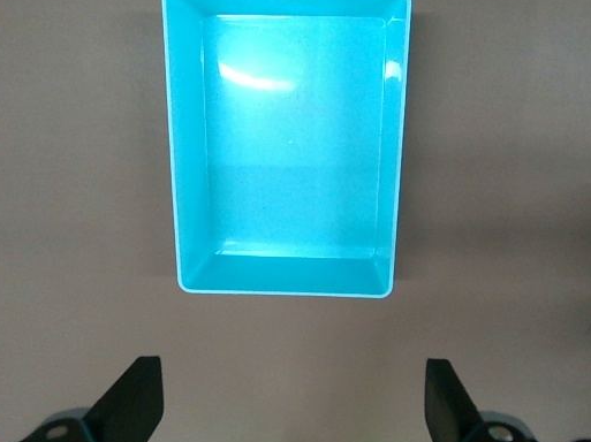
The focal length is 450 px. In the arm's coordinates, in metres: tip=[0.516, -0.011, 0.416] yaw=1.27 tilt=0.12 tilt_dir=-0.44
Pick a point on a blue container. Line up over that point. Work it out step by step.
Blue container: at (286, 77)
Where the gripper would land: (319, 194)
Offset right in the image ≈ -0.037 m
Offset up in the image ≈ 0.146 m
Image right, in the arm's axes = (cos(yaw), sin(yaw)) = (cos(1.27), sin(1.27)) = (0.296, 0.955)
Image up, in the arm's axes = (-sin(yaw), cos(yaw)) = (-0.955, 0.296)
Move = offset right × image right + offset up × image up = -0.037 × (0.296, 0.955) + 0.146 × (-0.955, 0.296) = (-0.150, 0.008) m
Goal = tip + move = (0.516, -0.011) + (-0.150, 0.008) = (0.366, -0.003) m
Distance to move = √((-0.150)² + 0.008²) = 0.150 m
Lined up already (within 0.02 m)? 0.150 ≥ 0.02, so no
